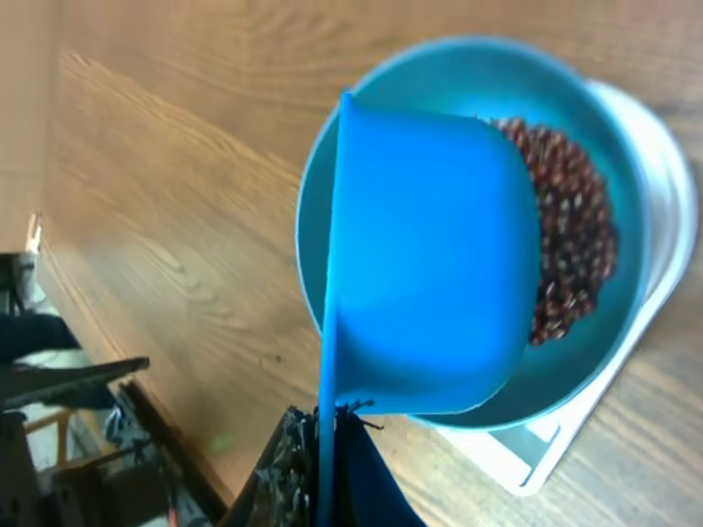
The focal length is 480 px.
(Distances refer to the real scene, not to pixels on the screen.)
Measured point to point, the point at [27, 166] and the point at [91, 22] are 11.7 inches apart.
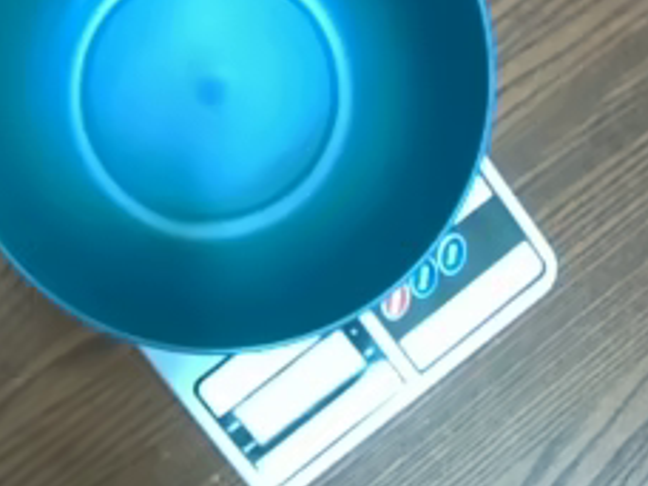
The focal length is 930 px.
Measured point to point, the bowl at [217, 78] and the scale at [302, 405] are 5.2 inches apart.
